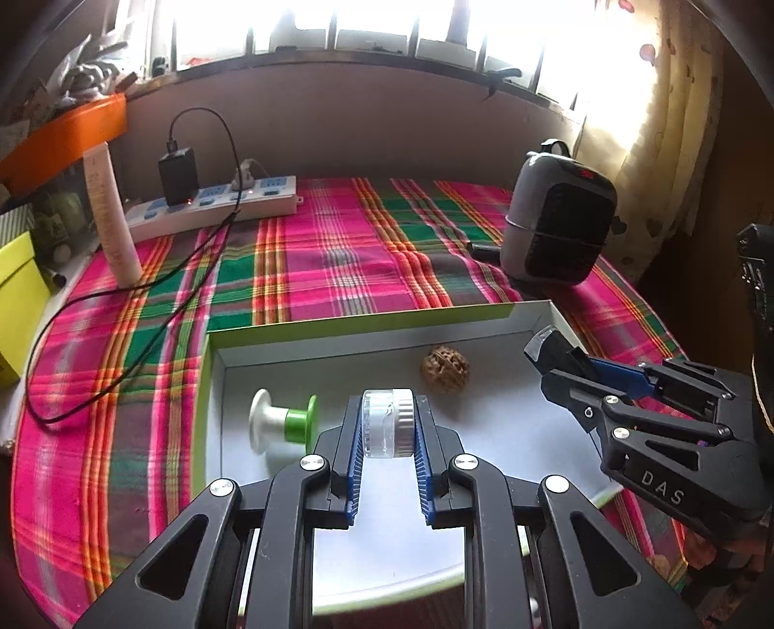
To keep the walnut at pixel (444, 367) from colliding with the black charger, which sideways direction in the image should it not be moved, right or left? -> Left.
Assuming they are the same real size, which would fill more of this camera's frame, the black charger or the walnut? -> The walnut.
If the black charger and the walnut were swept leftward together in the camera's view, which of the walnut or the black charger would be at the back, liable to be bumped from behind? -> The walnut.
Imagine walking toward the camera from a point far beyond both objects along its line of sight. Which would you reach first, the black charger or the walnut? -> The black charger.
